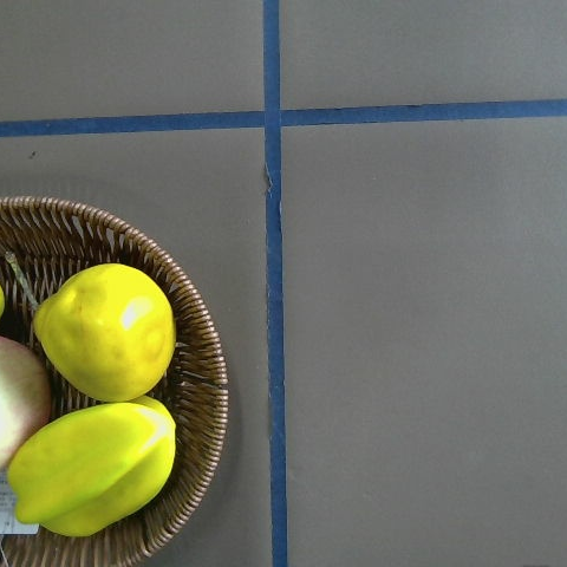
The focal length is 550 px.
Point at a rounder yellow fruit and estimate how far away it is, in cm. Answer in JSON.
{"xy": [105, 327], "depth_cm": 27.5}
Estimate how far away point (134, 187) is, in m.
0.35
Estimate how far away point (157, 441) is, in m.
0.30
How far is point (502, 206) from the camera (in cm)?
33.8
